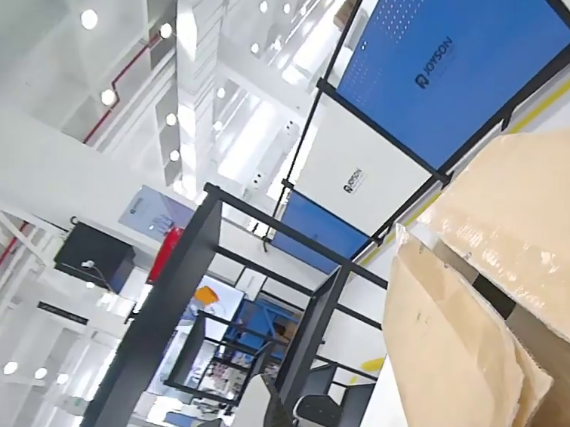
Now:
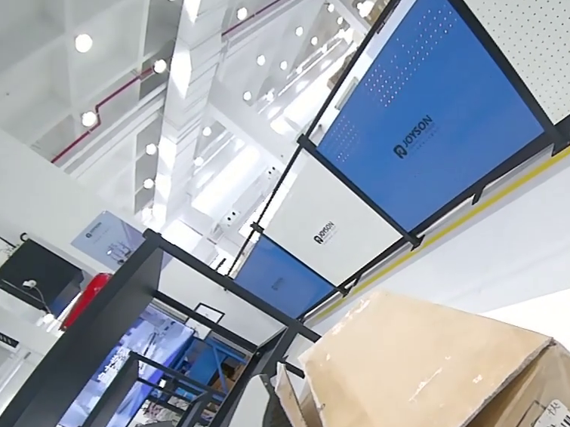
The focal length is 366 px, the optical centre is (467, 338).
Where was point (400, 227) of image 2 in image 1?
[428, 165]
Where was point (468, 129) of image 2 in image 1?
[488, 49]
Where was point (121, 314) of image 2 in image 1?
[191, 272]
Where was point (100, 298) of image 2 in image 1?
[175, 256]
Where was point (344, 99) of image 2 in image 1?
[356, 37]
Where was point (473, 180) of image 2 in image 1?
[501, 104]
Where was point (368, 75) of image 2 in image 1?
[378, 7]
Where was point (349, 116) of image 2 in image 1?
[363, 54]
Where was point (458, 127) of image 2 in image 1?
[478, 49]
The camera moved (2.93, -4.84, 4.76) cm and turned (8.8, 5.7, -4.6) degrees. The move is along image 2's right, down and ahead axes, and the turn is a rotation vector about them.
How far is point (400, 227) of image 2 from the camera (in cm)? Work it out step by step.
In image 1: (428, 165)
Lens distortion: small
With the camera's turn undone = (428, 165) rotated by (-8.8, -5.7, 4.6) degrees = (405, 224)
Parallax in x = 405 - 400 = 5 px, too small to triangulate
Depth by eye ≈ 302.4 cm
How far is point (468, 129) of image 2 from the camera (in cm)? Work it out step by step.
In image 1: (488, 49)
Lens distortion: too large to triangulate
Depth by eye ≈ 225.4 cm
